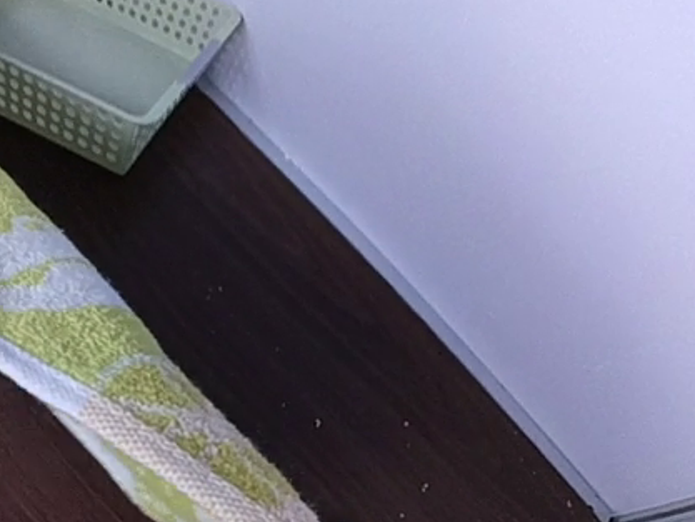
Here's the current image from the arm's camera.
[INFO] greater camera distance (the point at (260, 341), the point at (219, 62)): The point at (219, 62).
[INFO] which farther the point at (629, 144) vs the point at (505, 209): The point at (505, 209).
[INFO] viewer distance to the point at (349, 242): 55.5 cm.
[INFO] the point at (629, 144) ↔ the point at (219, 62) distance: 42.2 cm.
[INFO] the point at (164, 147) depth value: 50.8 cm.
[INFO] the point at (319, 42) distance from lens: 50.4 cm.
